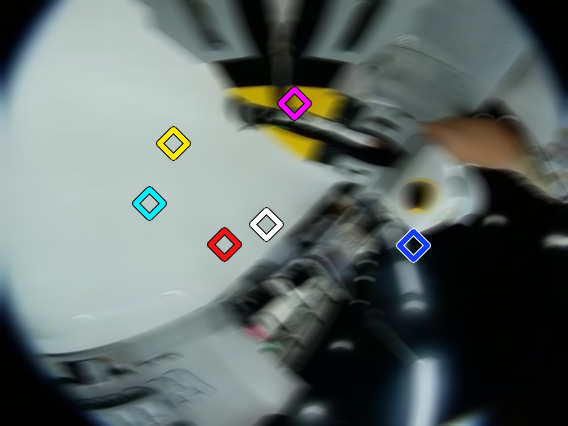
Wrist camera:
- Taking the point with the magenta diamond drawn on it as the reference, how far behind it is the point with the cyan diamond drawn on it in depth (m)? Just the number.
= 0.052
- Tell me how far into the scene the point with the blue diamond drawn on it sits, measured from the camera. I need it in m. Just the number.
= 3.231
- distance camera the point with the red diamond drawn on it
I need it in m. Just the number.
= 0.347
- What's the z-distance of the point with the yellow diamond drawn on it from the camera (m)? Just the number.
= 0.122
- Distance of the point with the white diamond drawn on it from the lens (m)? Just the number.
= 0.424
